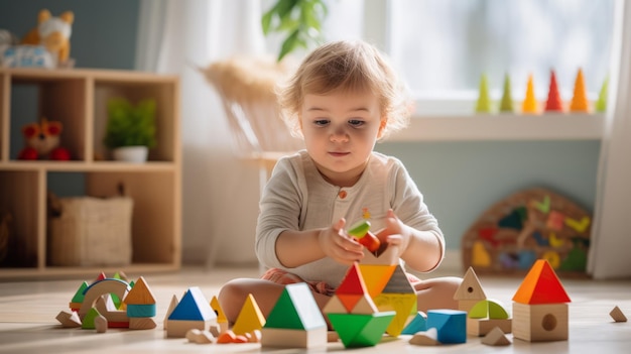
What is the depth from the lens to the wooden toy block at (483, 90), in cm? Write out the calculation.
Edges: (483, 73), (483, 112)
Physical size across the view ≈ 13.7 cm
Apparent size = 112 - 73 = 39 px
Focal length ≈ 910 px
Depth = focal length * physical size / apparent size = 910 * 13.7 / 39 = 319.7 cm
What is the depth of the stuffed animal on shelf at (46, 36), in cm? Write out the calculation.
Edges: (63, 11), (63, 63)
Physical size across the view ≈ 17.6 cm
Apparent size = 63 - 11 = 52 px
Depth = focal length * physical size / apparent size = 910 * 17.6 / 52 = 308.0 cm
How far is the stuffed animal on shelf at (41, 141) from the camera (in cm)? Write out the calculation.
Edges: (18, 155), (70, 154)
Physical size across the view ≈ 17.6 cm
Apparent size = sqrt((70 - 18)^2 + (155 - 154)^2) = 52 px
Depth = focal length * physical size / apparent size = 910 * 17.6 / 52 = 308.0 cm
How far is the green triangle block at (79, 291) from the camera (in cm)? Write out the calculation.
Edges: (86, 281), (75, 302)
Physical size across the view ≈ 4.4 cm
Apparent size = sqrt((86 - 75)^2 + (302 - 281)^2) = 24 px
Depth = focal length * physical size / apparent size = 910 * 4.4 / 24 = 166.8 cm
